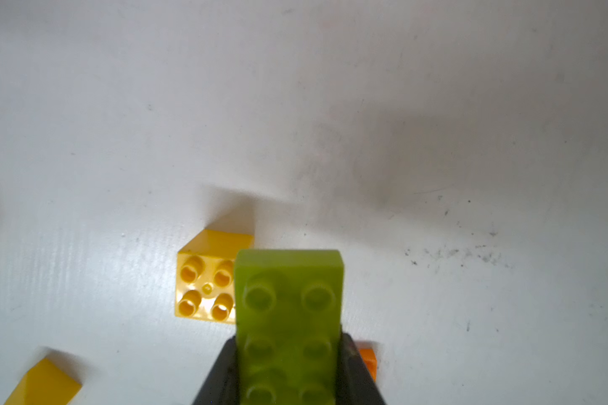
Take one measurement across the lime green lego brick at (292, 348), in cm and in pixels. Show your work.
True span: about 3.0 cm
Edge pixels: (237, 348), (337, 349)
Span in pixels = sqrt((337 - 237)^2 + (349 - 348)^2) = 100 px
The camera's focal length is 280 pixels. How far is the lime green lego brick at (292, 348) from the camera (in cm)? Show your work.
Distance from the camera = focal length * true span / span in pixels = 280 * 3.0 / 100 = 8.4 cm
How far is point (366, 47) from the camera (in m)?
0.16
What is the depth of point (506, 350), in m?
0.18
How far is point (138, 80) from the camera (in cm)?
16.1
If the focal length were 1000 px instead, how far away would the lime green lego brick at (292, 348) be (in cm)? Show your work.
Distance from the camera = focal length * true span / span in pixels = 1000 * 3.0 / 100 = 30.0 cm
